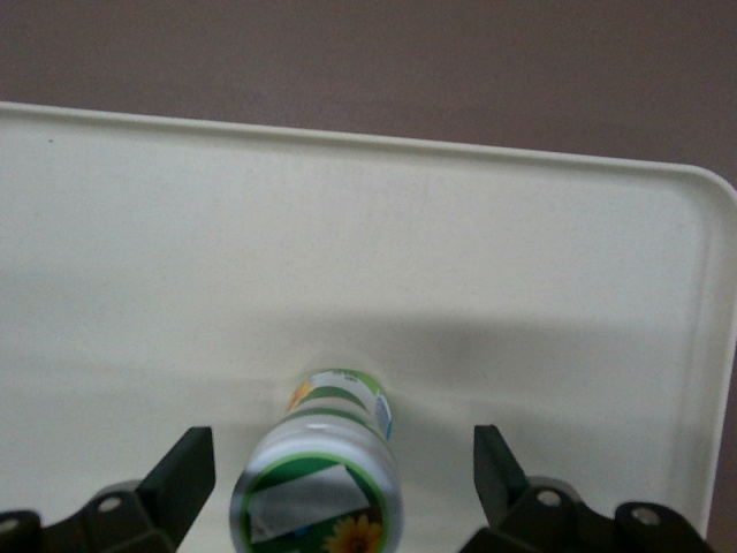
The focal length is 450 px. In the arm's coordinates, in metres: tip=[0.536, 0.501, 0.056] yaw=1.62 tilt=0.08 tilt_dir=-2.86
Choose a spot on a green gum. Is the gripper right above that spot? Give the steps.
Green gum: at (320, 494)
Spot straight below the gripper: (345, 429)
Offset right in the image ≈ -0.007 m
Offset up in the image ≈ -0.013 m
Image right, in the arm's axes = (cos(yaw), sin(yaw)) = (cos(1.62), sin(1.62)) = (-0.049, 0.999)
Image up, in the arm's axes = (-sin(yaw), cos(yaw)) = (-0.999, -0.049)
Move = offset right * image right + offset up * image up = -0.007 * (-0.049, 0.999) + (-0.013) * (-0.999, -0.049) = (0.013, -0.006) m
New position = tip + move = (0.536, 0.501) + (0.013, -0.006) = (0.549, 0.495) m
Length of the move = sqrt(0.013^2 + (-0.006)^2) = 0.014 m
Lined up (within 0.02 m)? 0.014 < 0.02, so yes
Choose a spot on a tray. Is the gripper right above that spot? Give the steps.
Tray: at (484, 289)
Spot straight below the gripper: (345, 429)
Offset right in the image ≈ 0.062 m
Offset up in the image ≈ 0.043 m
Image right, in the arm's axes = (cos(yaw), sin(yaw)) = (cos(1.62), sin(1.62)) = (-0.049, 0.999)
Image up, in the arm's axes = (-sin(yaw), cos(yaw)) = (-0.999, -0.049)
Move = offset right * image right + offset up * image up = 0.062 * (-0.049, 0.999) + 0.043 * (-0.999, -0.049) = (-0.046, 0.060) m
New position = tip + move = (0.536, 0.501) + (-0.046, 0.060) = (0.490, 0.561) m
Length of the move = sqrt((-0.046)^2 + 0.060^2) = 0.076 m
Lined up (within 0.02 m)? 0.076 >= 0.02, so no
